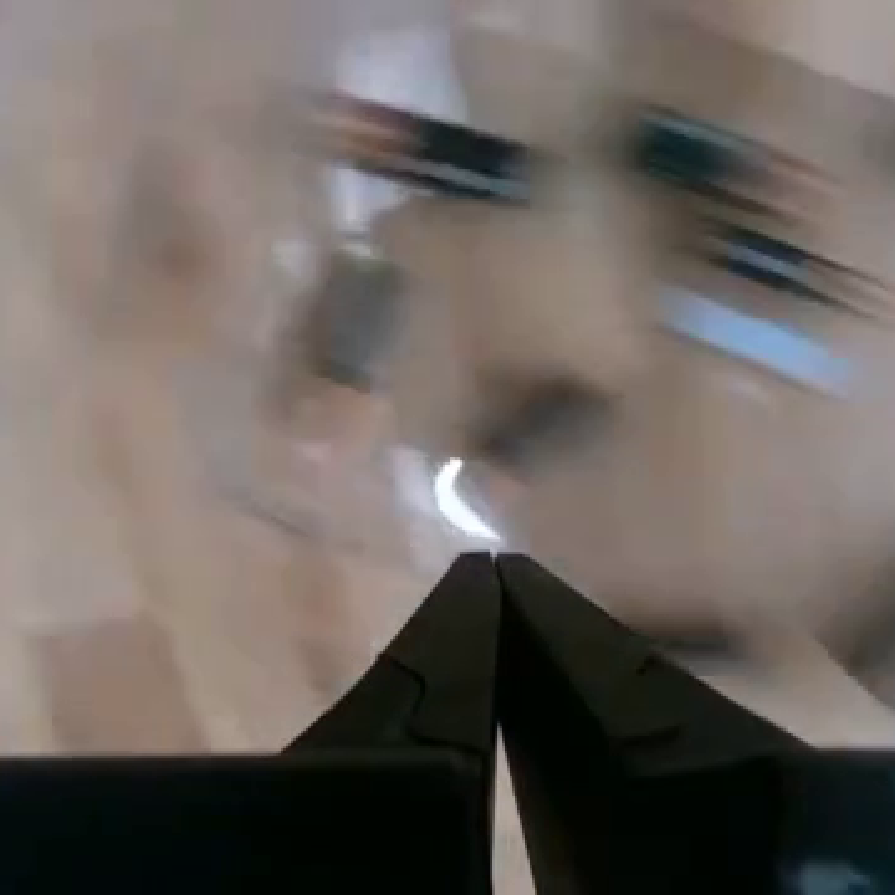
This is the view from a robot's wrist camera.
Query: Range to the small battery at (451, 160)?
A) 33.8 centimetres
B) 9.9 centimetres
C) 18.3 centimetres
Result: C
Query: What would you say the width of the small battery at (451, 160) is?
Result: 1.5 centimetres
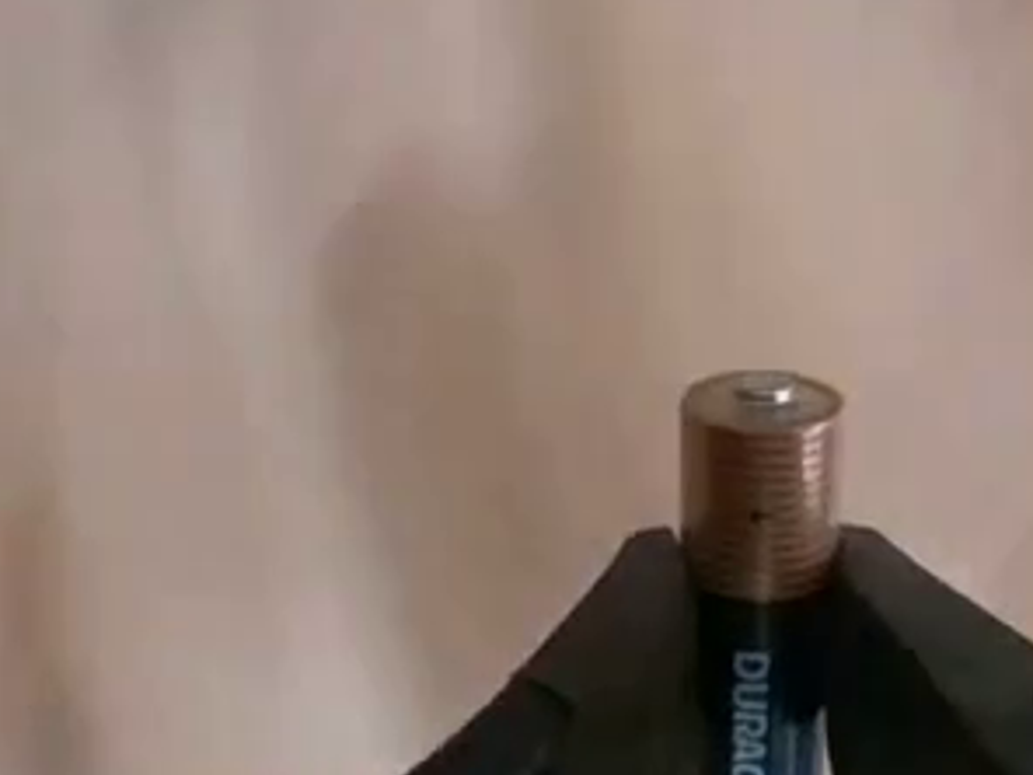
Query: Range to the copper-topped battery?
A) 19.3 centimetres
B) 8.8 centimetres
Result: B
Query: What would you say the width of the copper-topped battery is?
Result: 1.2 centimetres
